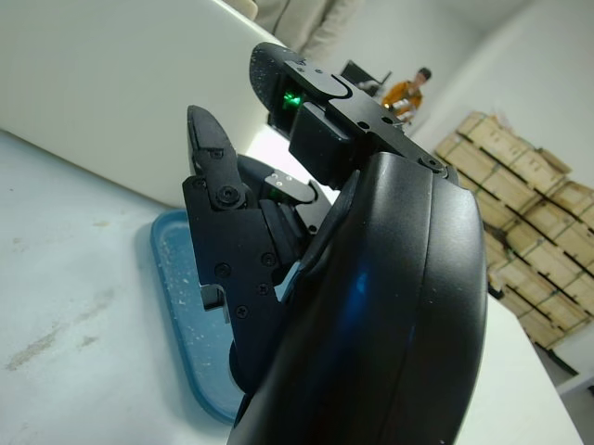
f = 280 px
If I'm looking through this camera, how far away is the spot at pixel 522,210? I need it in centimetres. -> I'd say 289.5cm.
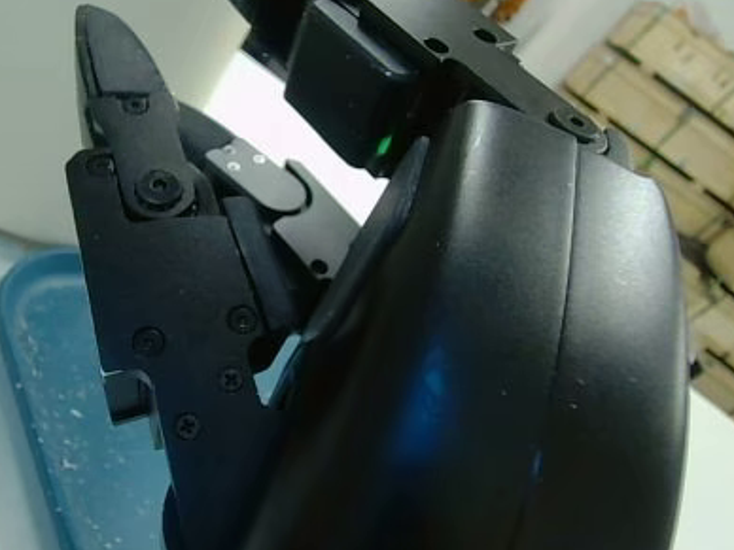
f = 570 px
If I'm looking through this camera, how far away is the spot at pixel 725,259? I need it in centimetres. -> I'd say 334.2cm.
